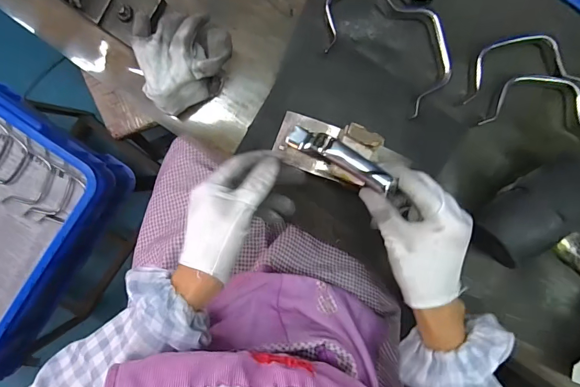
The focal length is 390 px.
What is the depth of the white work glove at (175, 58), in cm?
40.2
